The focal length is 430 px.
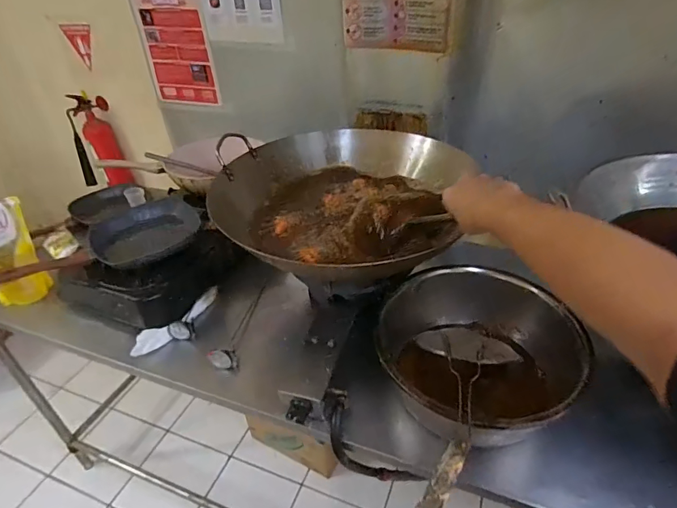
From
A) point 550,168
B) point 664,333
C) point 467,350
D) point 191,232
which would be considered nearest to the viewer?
point 664,333

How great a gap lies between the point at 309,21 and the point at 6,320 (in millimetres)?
1117

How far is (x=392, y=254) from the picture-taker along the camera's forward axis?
846mm

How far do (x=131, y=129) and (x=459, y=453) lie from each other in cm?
173.6

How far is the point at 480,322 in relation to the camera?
2.981 ft

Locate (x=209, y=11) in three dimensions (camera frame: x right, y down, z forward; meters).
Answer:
(-0.394, -0.744, 1.319)

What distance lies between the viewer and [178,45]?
1416 millimetres

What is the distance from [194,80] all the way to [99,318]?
2.933 feet

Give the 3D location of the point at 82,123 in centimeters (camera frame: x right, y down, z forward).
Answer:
(-96.4, -49.1, 164.2)

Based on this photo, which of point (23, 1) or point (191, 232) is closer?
point (191, 232)

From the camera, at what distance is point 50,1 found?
1.581 m

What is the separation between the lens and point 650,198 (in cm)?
80.9

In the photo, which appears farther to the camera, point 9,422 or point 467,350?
point 9,422

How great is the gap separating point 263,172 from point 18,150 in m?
1.654

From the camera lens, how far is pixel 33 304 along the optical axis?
42.90 inches

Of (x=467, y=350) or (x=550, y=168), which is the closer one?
(x=467, y=350)

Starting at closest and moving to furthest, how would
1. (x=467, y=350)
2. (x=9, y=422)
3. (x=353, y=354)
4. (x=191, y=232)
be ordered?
1. (x=467, y=350)
2. (x=353, y=354)
3. (x=191, y=232)
4. (x=9, y=422)

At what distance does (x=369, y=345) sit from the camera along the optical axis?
88.5 cm

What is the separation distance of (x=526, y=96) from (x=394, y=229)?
2.538 ft

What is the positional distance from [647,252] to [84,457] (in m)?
1.746

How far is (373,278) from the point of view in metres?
0.886

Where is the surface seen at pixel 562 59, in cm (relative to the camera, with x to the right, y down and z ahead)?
(62.5, -54.3, 116.7)

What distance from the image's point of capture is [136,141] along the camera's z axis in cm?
177.4
